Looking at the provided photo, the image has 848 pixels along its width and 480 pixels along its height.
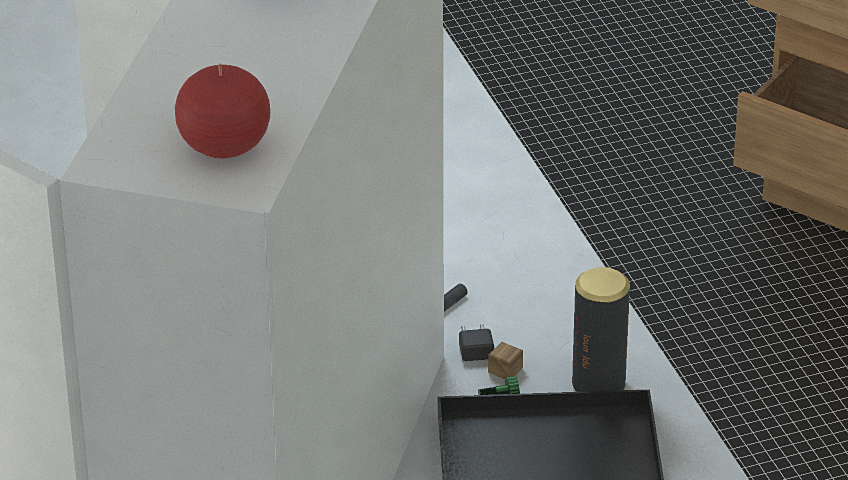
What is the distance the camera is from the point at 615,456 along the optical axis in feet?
9.791

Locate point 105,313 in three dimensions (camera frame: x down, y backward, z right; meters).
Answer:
(0.059, -2.474, -0.256)

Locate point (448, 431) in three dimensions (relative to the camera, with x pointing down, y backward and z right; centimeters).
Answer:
(18.7, -301.4, 2.4)

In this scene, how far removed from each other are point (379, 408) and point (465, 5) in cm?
248.6

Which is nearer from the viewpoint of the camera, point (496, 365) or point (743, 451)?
point (496, 365)

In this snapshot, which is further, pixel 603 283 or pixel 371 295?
pixel 603 283

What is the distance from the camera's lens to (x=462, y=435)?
301.0 cm

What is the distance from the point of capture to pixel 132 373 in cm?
250.6

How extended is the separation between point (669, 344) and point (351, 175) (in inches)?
79.12

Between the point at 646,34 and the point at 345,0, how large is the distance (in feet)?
8.681

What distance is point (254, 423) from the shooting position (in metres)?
2.503

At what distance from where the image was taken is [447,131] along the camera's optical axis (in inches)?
134.41

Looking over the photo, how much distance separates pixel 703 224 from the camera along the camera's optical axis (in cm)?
479.0

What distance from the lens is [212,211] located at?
2.379m

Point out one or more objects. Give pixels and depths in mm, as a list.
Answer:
- charger [475,343]: 3092 mm
- bolt [502,389]: 3044 mm

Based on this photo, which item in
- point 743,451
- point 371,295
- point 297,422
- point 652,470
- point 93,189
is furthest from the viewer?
point 743,451

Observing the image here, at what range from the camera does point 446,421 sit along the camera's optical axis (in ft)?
9.928

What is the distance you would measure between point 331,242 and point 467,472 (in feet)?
1.525
